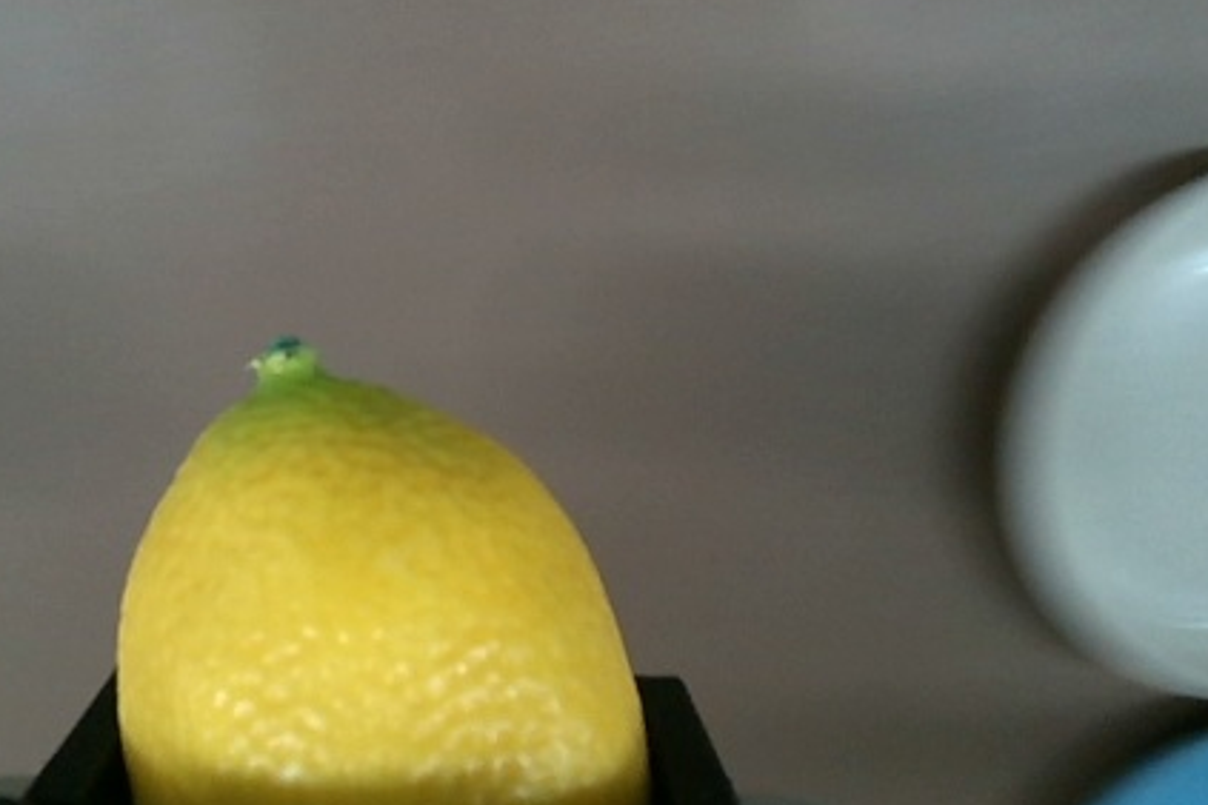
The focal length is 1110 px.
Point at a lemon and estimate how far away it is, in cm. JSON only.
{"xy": [384, 732], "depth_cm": 12.0}
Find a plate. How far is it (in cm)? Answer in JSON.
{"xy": [1189, 432], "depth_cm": 38.6}
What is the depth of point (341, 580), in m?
0.126
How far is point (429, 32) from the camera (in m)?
0.361
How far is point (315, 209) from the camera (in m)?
0.372
